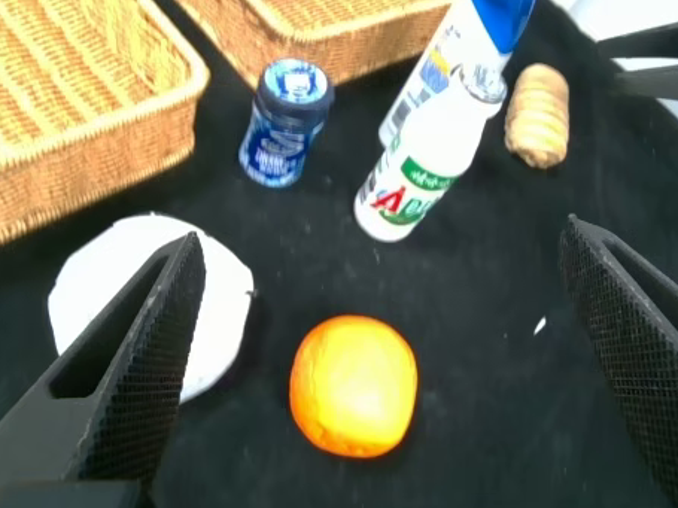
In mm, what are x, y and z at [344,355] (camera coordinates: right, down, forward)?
(3, 52, 247)

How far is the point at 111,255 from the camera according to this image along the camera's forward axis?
26.5cm

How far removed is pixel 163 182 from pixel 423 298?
20.6 cm

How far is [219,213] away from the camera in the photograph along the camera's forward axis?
0.339 m

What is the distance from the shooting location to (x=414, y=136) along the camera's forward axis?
29.8 cm

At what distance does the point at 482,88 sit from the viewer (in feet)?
0.881

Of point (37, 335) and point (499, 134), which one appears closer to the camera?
point (37, 335)

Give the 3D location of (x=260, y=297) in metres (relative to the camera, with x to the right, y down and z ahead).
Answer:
(-0.052, 0.028, 0.318)

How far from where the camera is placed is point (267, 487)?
10.29 inches

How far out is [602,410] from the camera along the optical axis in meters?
0.368

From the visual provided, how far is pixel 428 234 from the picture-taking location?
0.398 meters

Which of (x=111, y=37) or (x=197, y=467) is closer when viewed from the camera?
(x=197, y=467)

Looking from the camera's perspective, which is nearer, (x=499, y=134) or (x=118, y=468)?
(x=118, y=468)

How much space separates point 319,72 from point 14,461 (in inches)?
11.75

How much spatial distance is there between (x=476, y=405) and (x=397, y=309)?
0.086 meters

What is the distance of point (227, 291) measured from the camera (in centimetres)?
27.4

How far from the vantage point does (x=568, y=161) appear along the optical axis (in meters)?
0.518

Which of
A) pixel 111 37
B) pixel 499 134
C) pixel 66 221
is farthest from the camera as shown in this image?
pixel 499 134

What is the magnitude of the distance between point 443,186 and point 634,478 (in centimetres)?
25.6

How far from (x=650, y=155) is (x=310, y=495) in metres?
0.573

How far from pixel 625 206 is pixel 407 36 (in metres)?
0.295

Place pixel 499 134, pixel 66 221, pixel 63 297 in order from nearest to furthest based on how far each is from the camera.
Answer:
pixel 63 297 < pixel 66 221 < pixel 499 134

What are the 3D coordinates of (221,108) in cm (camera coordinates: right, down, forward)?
(-9.4, -11.7, 38.7)
